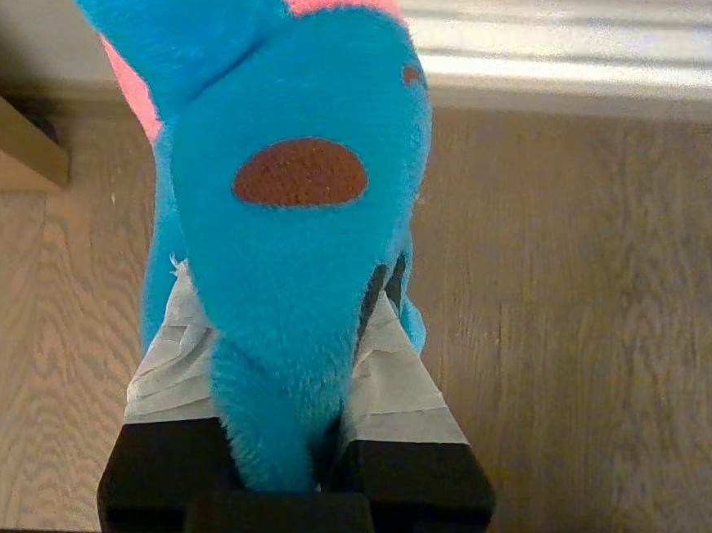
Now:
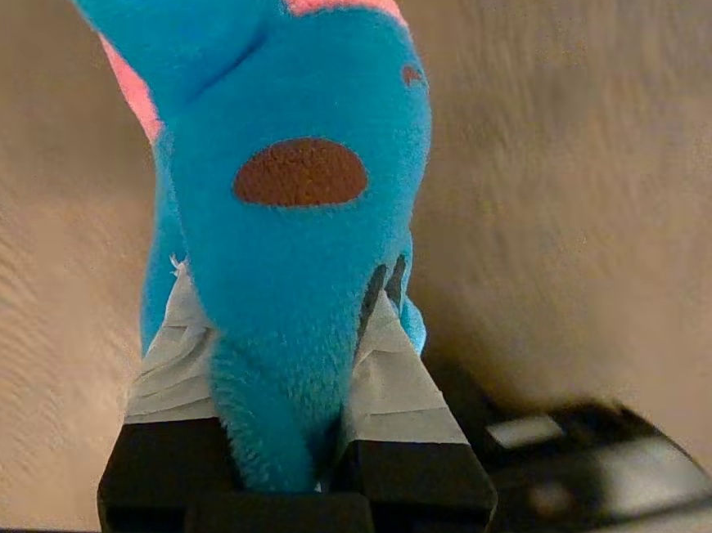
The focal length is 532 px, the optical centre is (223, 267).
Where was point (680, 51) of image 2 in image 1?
out of view
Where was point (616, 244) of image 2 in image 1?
out of view
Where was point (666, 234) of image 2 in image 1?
out of view
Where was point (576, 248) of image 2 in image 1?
out of view
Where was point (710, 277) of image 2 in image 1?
out of view
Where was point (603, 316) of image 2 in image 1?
out of view
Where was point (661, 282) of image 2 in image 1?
out of view
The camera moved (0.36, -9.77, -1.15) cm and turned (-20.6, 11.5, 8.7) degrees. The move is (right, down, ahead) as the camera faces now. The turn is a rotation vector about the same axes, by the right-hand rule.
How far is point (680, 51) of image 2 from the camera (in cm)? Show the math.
In image 1: out of view, so can't triangulate
Estimated depth ≈ 65.7 cm
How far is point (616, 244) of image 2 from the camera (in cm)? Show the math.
In image 1: out of view, so can't triangulate
Estimated depth ≈ 71.2 cm
